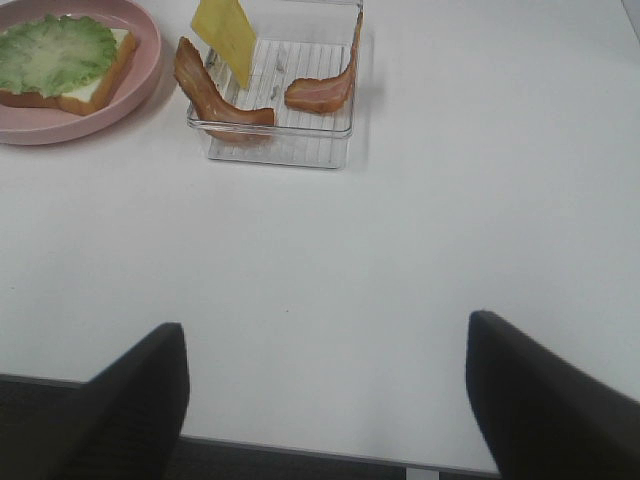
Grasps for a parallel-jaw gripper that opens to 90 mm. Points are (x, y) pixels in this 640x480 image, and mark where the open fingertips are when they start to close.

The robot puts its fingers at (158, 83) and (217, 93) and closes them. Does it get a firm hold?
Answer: Yes

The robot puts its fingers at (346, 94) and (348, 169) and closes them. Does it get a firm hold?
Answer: No

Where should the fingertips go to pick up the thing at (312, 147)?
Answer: [[240, 166], [254, 91]]

